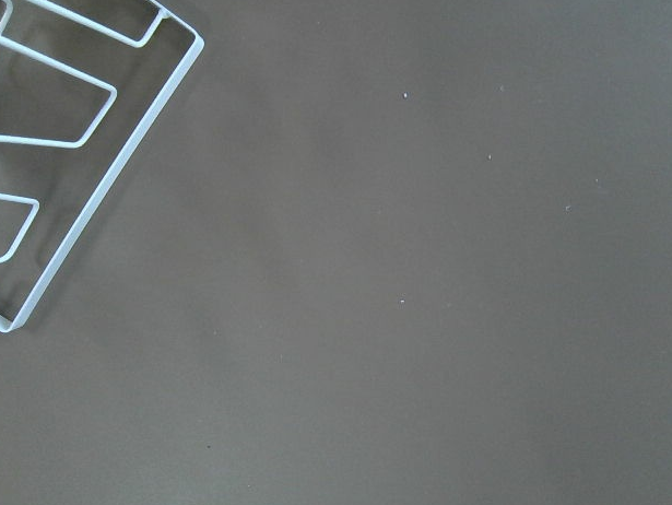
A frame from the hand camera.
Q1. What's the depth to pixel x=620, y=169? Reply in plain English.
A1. The camera sees pixel x=620, y=169 at a depth of 13 inches.

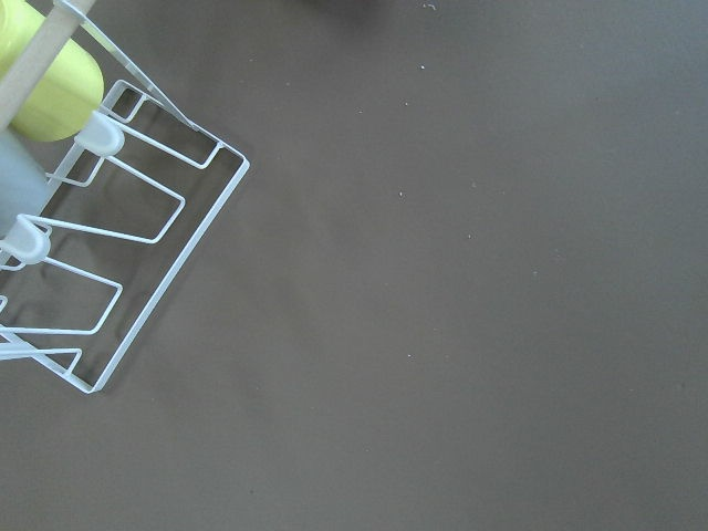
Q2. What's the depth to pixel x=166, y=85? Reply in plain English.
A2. The camera sees pixel x=166, y=85 at a depth of 17 inches.

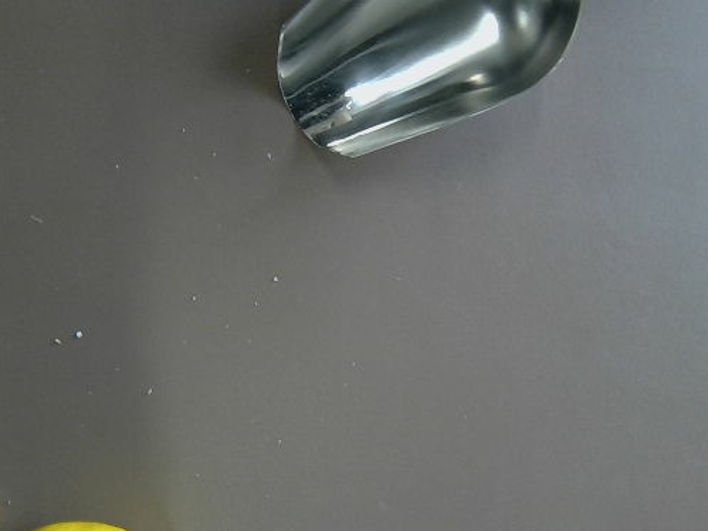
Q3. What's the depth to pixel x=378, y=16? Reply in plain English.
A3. The camera sees pixel x=378, y=16 at a depth of 12 inches.

